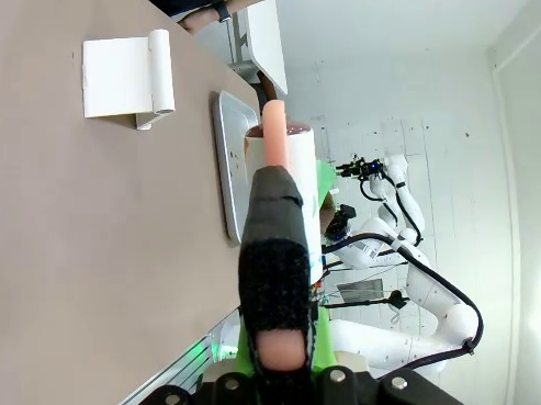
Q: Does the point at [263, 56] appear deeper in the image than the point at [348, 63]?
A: no
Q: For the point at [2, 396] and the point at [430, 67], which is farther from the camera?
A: point at [430, 67]
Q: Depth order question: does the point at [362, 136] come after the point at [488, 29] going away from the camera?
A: yes
